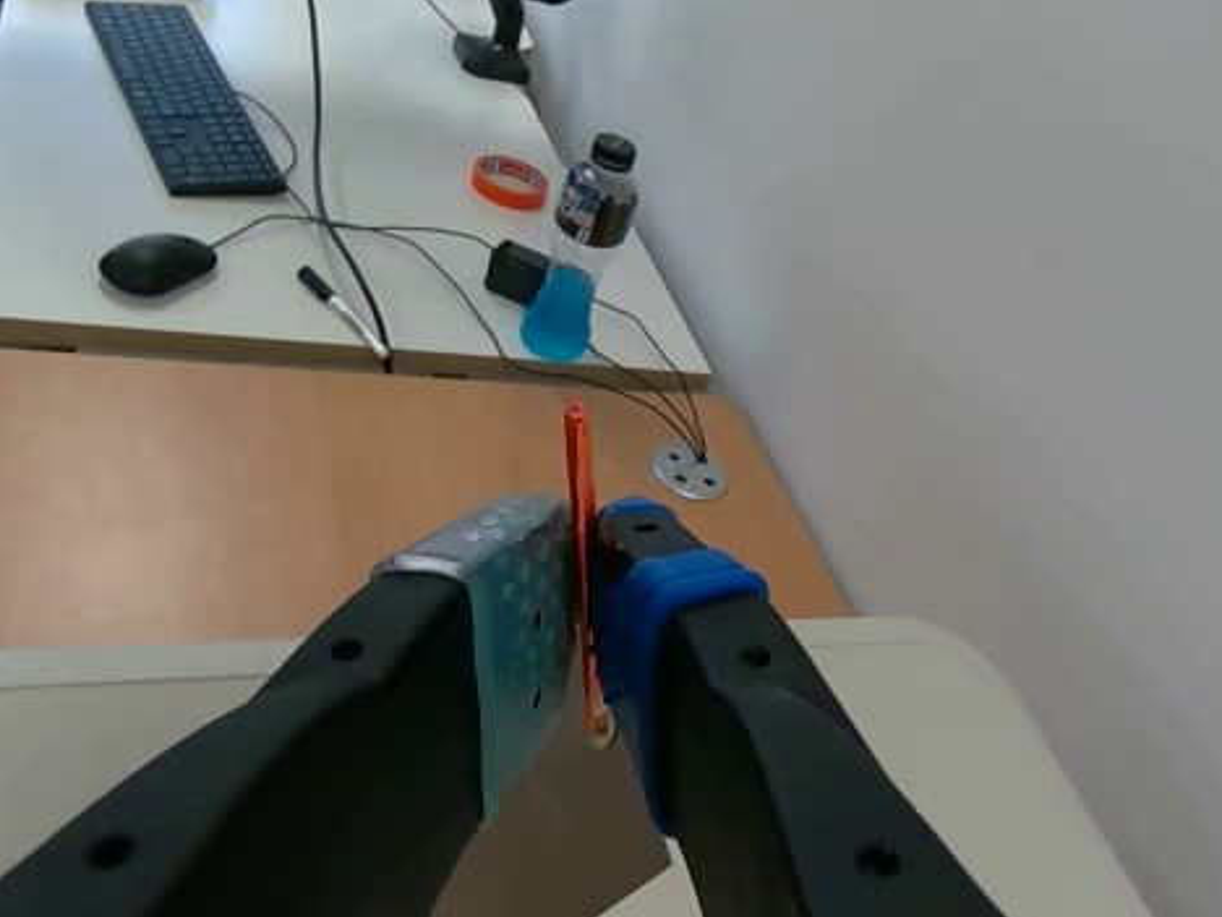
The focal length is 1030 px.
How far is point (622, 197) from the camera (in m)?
0.92
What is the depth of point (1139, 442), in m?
0.67
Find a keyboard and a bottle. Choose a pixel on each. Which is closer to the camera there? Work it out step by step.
Keyboard: pixel (204, 142), depth ≈ 105.3 cm
Bottle: pixel (599, 192), depth ≈ 90.8 cm
Comparison: 90.8 < 105.3
Answer: bottle
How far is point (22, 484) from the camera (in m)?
0.71
